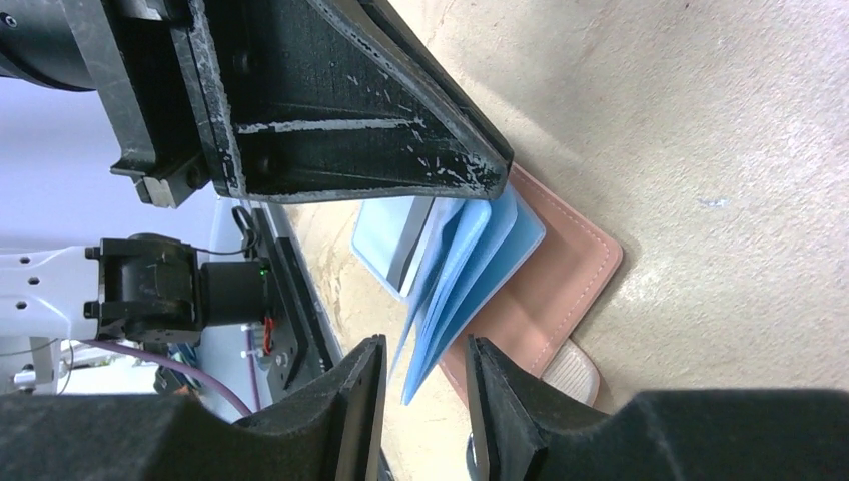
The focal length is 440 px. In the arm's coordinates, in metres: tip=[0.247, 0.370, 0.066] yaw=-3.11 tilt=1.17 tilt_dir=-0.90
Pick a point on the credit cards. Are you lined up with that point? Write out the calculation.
Credit cards: pixel (471, 271)
Going straight down, the gripper lands at: (531, 340)
Gap right in the image ≈ 0.002 m
Gap up in the image ≈ 0.028 m
Image right, in the arm's axes = (cos(yaw), sin(yaw)) = (cos(-3.11), sin(-3.11)) = (-1.000, -0.032)
Image up, in the arm's axes = (-sin(yaw), cos(yaw)) = (0.032, -1.000)
Move = gap right * image right + gap up * image up = 0.002 * (-1.000, -0.032) + 0.028 * (0.032, -1.000) = (-0.001, -0.028) m
Goal = tip + move = (0.247, 0.370) + (-0.001, -0.028) = (0.246, 0.342) m
Distance to move = sqrt((-0.001)^2 + (-0.028)^2) = 0.028 m
Lined up (within 0.02 m)? 0.028 >= 0.02, so no
